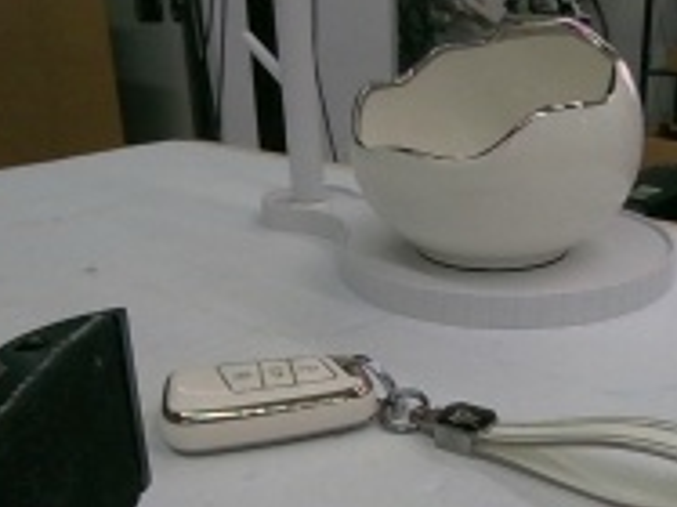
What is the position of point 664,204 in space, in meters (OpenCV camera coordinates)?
(0.693, -0.105, 1.614)

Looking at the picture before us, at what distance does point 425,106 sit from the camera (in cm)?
40.6

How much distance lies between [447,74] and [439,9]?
2617 mm

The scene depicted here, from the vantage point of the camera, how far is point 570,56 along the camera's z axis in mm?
363

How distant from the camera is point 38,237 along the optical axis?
49.6 cm

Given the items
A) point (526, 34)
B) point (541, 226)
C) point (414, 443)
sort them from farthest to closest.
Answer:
point (526, 34) > point (541, 226) > point (414, 443)

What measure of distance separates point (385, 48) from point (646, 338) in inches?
89.75

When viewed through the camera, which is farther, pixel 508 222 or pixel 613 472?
pixel 508 222

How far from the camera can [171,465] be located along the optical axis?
0.243 meters

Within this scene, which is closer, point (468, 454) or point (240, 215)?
point (468, 454)

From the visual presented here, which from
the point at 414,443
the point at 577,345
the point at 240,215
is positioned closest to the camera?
the point at 414,443

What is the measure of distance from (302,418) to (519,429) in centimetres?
6.7

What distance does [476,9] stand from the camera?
2.831m

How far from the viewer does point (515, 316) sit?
32.0 cm

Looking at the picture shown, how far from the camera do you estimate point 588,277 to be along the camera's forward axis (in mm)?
334

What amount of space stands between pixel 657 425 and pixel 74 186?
0.513m

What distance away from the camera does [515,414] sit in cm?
25.4

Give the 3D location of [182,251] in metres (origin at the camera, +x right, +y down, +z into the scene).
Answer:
(-0.084, 0.000, 0.448)

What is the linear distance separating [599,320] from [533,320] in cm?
2.9

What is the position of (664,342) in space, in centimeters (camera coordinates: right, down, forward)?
(13.0, 3.5, 30.0)

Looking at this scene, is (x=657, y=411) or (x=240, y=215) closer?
(x=657, y=411)

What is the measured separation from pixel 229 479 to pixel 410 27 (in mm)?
2821

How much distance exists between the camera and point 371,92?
0.388 m
